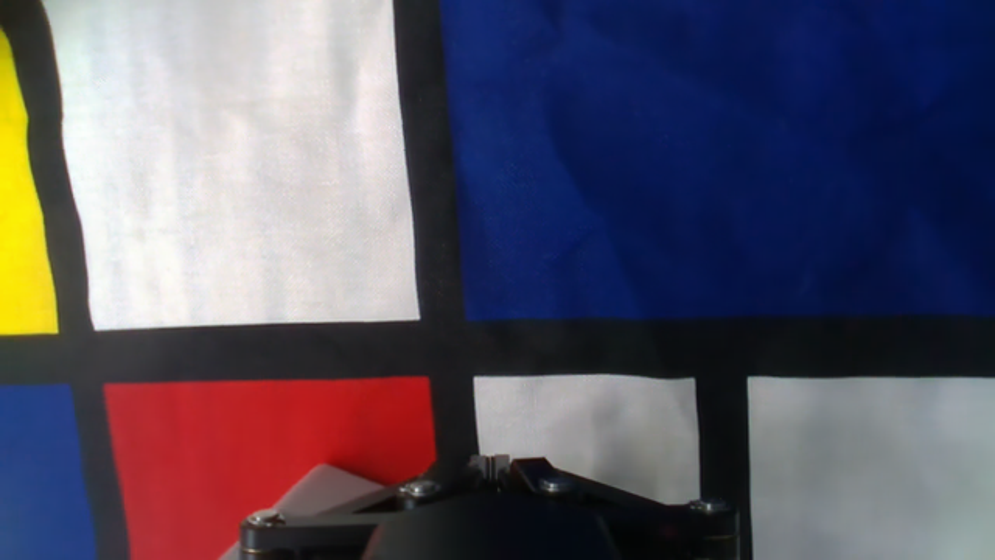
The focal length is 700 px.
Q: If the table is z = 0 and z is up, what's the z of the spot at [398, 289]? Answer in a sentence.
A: It's 0.00 m up.
